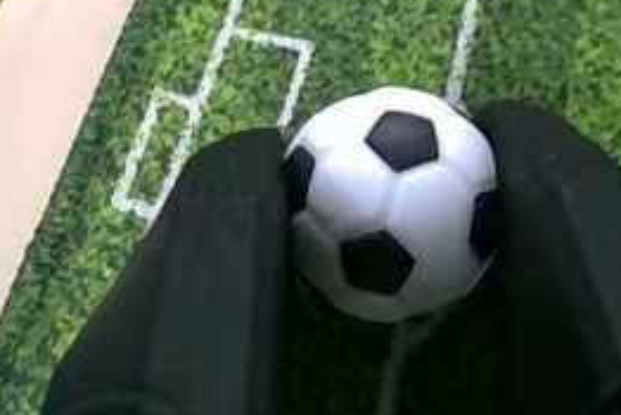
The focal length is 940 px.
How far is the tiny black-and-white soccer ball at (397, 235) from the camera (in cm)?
9.0
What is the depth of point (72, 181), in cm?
11.2
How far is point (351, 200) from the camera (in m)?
0.083
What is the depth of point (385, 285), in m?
0.084
